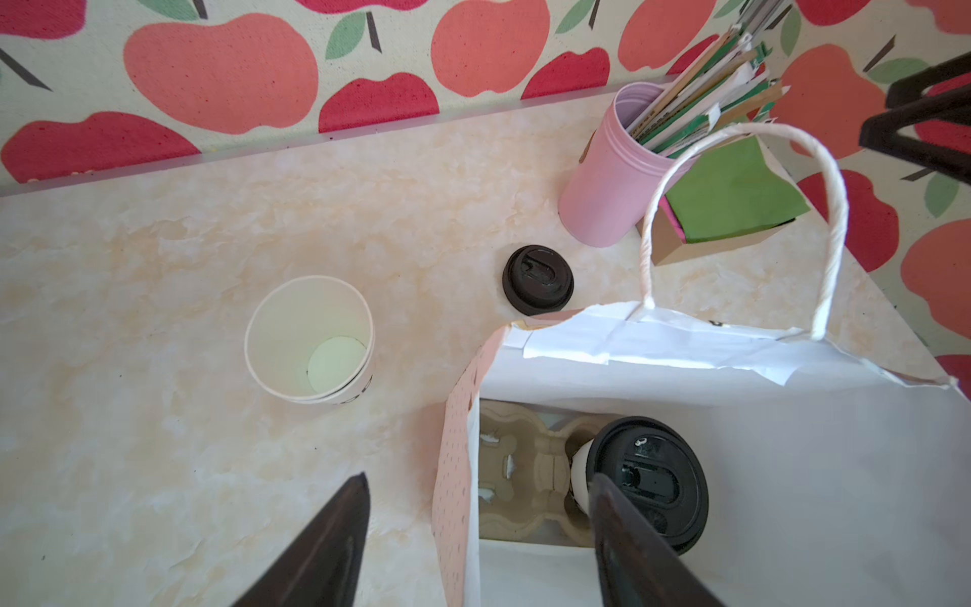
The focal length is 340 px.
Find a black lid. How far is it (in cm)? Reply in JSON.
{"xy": [537, 276], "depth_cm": 41.7}
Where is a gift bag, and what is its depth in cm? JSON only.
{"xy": [831, 445], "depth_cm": 19.5}
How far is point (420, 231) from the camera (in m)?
0.443
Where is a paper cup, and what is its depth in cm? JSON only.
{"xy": [308, 344], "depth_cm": 32.8}
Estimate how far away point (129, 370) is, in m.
0.331
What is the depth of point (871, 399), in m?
0.177
